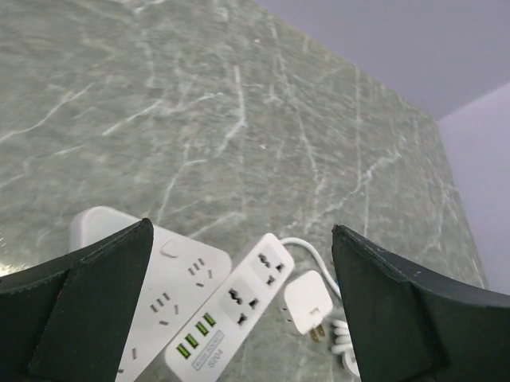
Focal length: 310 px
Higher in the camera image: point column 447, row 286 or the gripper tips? The gripper tips
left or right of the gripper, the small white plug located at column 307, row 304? Right
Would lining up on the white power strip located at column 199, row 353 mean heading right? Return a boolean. False
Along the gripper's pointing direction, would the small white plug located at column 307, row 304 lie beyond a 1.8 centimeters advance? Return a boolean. True
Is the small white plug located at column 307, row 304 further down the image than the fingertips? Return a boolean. True
